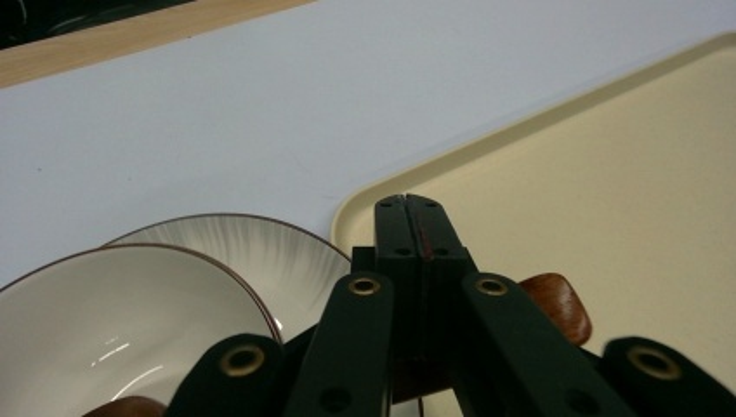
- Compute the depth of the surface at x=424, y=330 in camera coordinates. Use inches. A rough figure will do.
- Maybe 3 in.
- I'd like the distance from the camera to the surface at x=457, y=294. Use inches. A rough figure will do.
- 3 in, roughly.
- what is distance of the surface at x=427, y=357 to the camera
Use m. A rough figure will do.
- It's roughly 0.08 m from the lens.
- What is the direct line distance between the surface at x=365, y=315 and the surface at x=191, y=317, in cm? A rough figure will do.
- 16 cm or so.
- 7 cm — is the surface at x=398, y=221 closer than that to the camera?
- No.
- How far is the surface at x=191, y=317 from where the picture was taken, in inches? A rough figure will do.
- Roughly 8 in.
